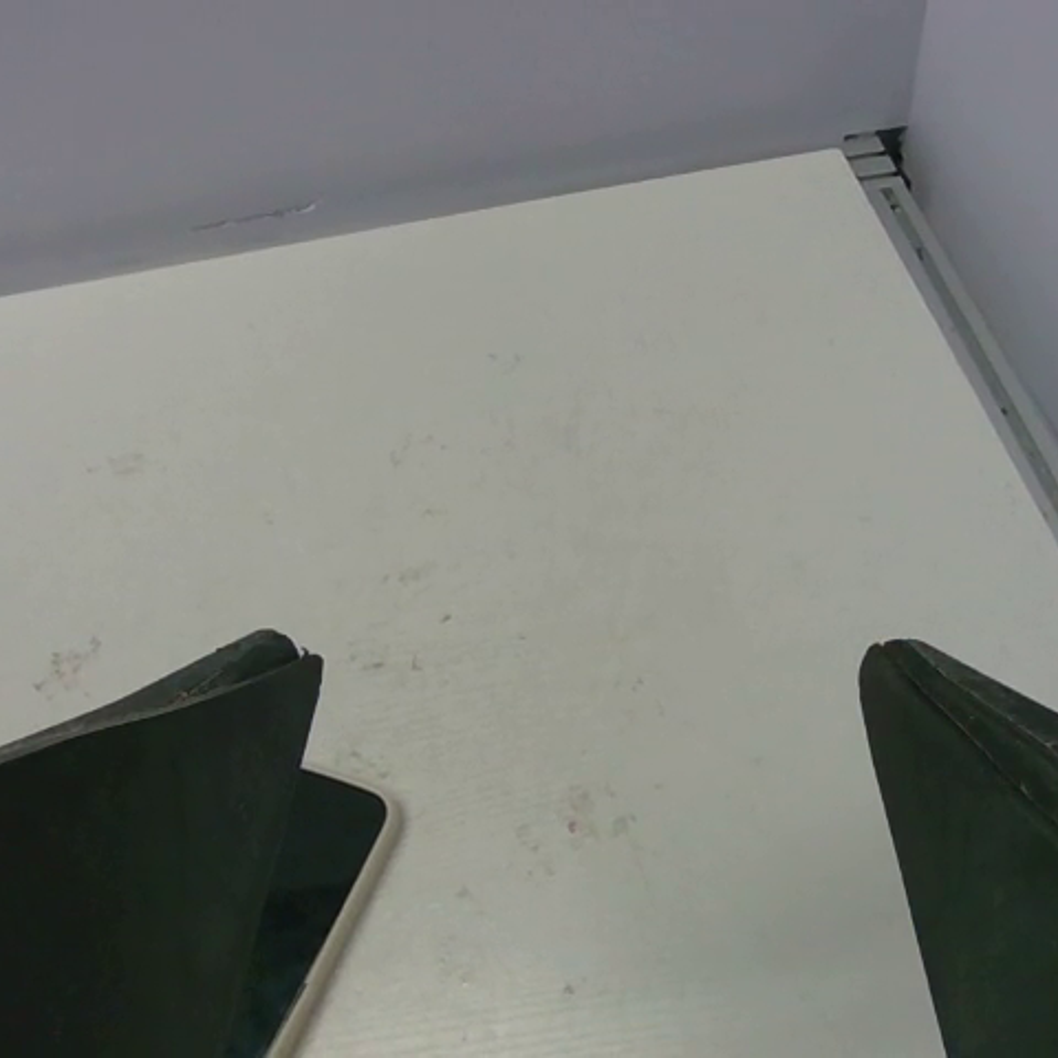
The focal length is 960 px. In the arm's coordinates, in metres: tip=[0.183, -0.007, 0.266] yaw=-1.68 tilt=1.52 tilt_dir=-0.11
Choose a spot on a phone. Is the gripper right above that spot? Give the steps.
Phone: pixel (344, 821)
Where the gripper would land: (674, 1001)
Offset right in the image ~ -0.140 m
Offset up in the image ~ 0.074 m
Image right, in the arm's axes = (cos(yaw), sin(yaw)) = (cos(-1.68), sin(-1.68)) = (-0.109, -0.994)
Image up, in the arm's axes = (-sin(yaw), cos(yaw)) = (0.994, -0.109)
Move = offset right * image right + offset up * image up = -0.140 * (-0.109, -0.994) + 0.074 * (0.994, -0.109) = (0.089, 0.131) m
Goal = tip + move = (0.183, -0.007) + (0.089, 0.131) = (0.272, 0.124) m
Distance to move = sqrt(0.089**2 + 0.131**2) = 0.158 m
Lined up (within 0.02 m)? 0.158 >= 0.02, so no
